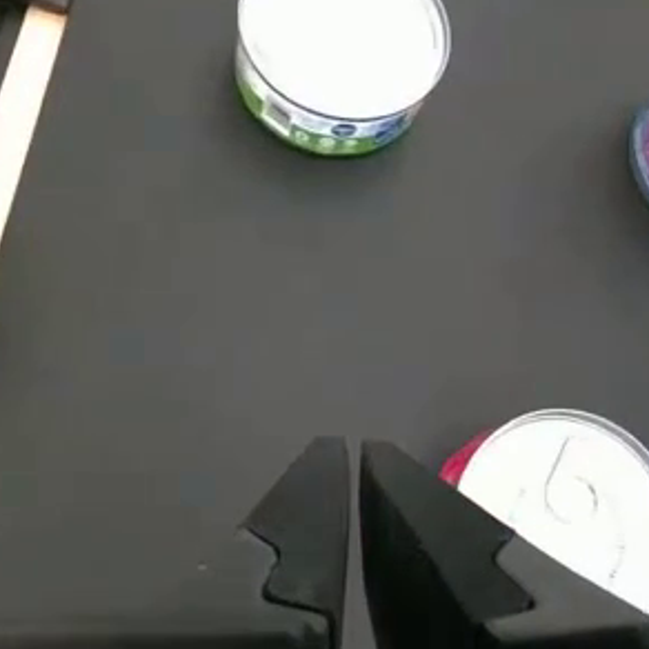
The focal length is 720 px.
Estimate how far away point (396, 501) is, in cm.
8.3
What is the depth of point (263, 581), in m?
0.06
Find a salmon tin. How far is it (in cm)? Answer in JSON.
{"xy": [343, 25], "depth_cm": 28.3}
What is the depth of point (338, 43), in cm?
28.1
